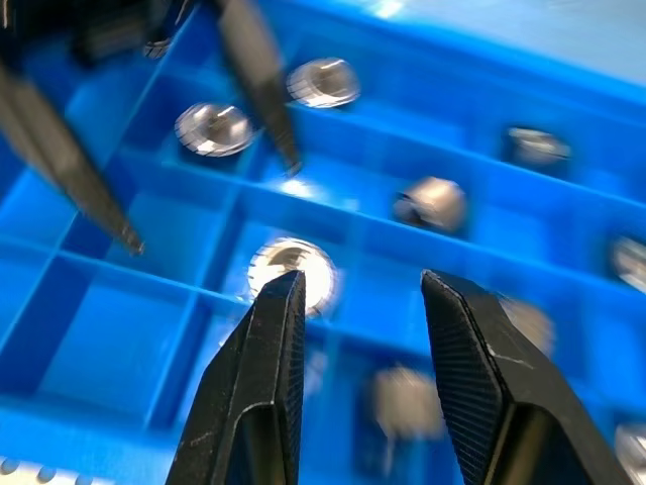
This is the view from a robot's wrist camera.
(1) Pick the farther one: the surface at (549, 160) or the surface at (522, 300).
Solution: the surface at (549, 160)
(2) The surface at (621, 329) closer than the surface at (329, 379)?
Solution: no
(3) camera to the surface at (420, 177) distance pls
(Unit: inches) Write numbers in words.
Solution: eight inches
